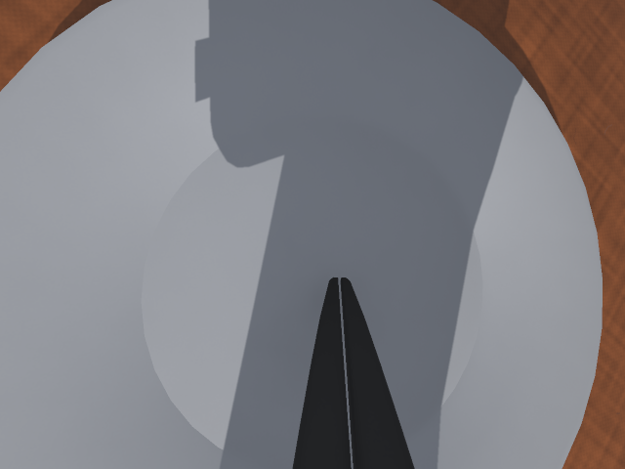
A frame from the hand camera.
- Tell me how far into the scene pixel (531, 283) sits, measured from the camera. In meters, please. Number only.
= 0.144
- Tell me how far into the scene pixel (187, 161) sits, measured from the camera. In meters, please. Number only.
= 0.116
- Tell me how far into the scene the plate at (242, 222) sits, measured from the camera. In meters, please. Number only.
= 0.121
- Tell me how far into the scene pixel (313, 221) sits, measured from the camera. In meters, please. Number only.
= 0.127
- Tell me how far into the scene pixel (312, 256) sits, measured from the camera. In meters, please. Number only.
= 0.127
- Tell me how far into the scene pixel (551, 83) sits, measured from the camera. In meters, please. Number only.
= 0.166
